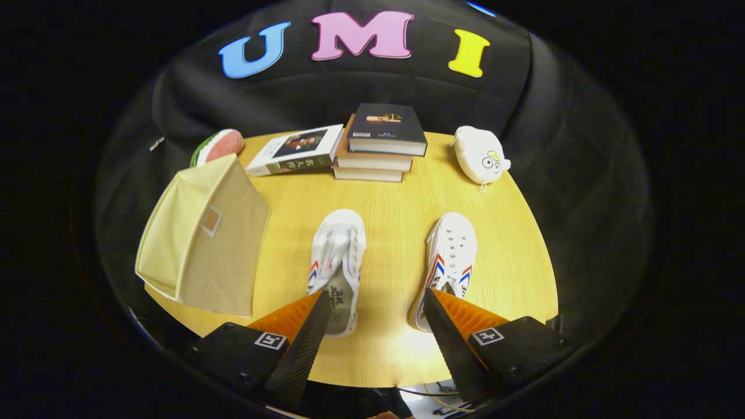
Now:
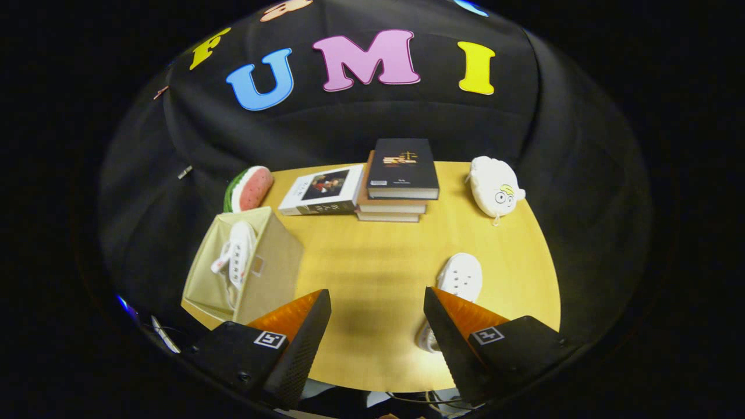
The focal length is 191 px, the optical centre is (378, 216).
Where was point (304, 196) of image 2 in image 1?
[275, 154]
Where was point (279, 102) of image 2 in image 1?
[263, 69]
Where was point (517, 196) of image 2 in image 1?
[503, 165]
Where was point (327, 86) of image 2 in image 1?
[315, 55]
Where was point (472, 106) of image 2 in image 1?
[459, 86]
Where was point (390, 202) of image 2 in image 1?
[372, 156]
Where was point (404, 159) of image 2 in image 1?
[389, 119]
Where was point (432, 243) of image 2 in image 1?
[417, 205]
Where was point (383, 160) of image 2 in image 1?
[366, 118]
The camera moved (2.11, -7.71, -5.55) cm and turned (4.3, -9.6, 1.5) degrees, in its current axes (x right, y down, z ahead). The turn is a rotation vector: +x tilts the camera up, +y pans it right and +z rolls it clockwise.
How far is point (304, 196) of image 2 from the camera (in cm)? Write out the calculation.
Match in image 1: (275, 154)
Lens distortion: too large to triangulate
Depth ≈ 54.6 cm
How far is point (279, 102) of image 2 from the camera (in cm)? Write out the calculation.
Match in image 1: (263, 69)
Lens distortion: too large to triangulate
Depth ≈ 56.6 cm
